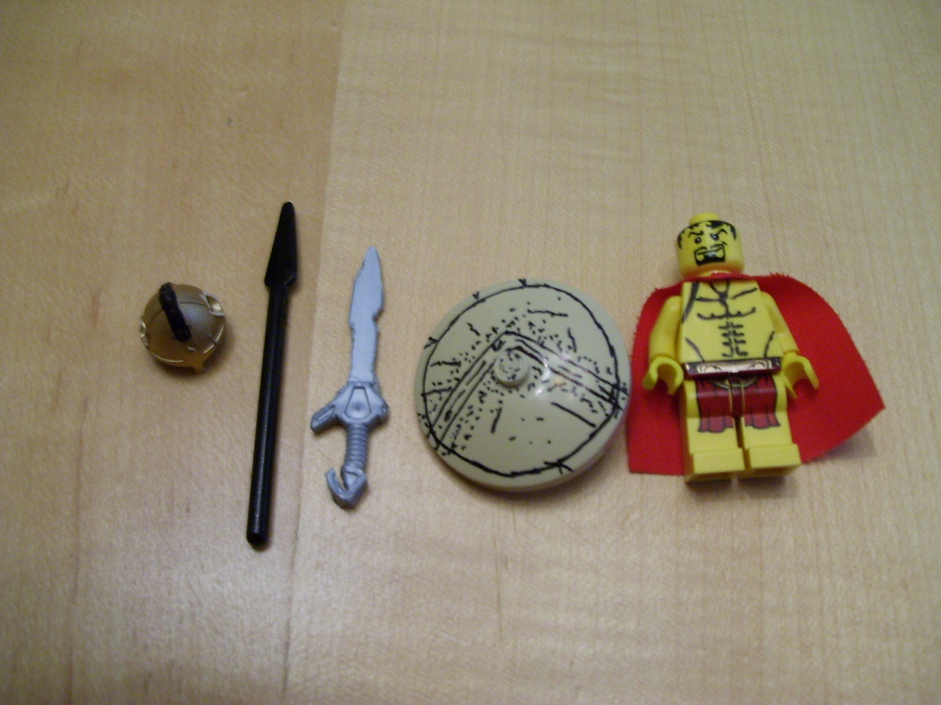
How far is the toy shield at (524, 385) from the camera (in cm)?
14.5
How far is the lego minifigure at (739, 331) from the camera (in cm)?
14.8
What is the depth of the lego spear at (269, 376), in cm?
15.6
